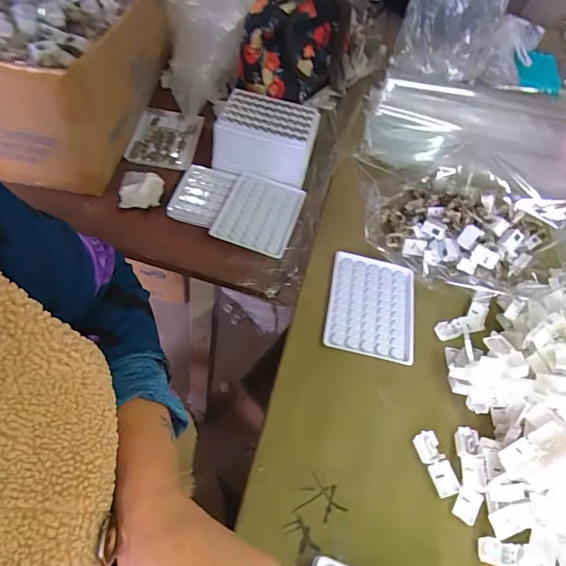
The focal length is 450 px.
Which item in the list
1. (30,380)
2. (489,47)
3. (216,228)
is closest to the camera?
(30,380)

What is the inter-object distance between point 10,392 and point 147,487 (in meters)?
0.094

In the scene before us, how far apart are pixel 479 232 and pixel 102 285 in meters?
0.413

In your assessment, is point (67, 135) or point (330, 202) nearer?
point (67, 135)

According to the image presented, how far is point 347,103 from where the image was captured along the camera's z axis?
758mm

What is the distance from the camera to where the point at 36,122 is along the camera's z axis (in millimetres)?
513

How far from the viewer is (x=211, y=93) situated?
0.736m

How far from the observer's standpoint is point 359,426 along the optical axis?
42.1 centimetres

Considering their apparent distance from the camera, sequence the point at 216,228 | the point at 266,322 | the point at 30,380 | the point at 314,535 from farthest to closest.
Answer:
1. the point at 266,322
2. the point at 216,228
3. the point at 314,535
4. the point at 30,380

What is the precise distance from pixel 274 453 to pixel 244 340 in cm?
94.4

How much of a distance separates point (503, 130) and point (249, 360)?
87.0 centimetres

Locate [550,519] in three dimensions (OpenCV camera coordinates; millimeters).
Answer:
(219, 194, 373)

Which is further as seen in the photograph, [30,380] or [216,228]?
[216,228]

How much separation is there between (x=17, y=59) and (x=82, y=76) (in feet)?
0.206

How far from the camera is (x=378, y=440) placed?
1.367 ft

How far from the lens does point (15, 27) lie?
495 mm

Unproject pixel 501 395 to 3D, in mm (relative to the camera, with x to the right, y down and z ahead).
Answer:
(208, 107, 430)

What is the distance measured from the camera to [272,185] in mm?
627

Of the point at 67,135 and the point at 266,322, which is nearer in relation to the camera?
the point at 67,135

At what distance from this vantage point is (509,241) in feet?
1.741

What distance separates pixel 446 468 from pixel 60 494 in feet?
1.029

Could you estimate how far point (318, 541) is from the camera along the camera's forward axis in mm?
364

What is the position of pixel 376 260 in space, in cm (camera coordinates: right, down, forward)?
(11.0, -2.7, 53.5)
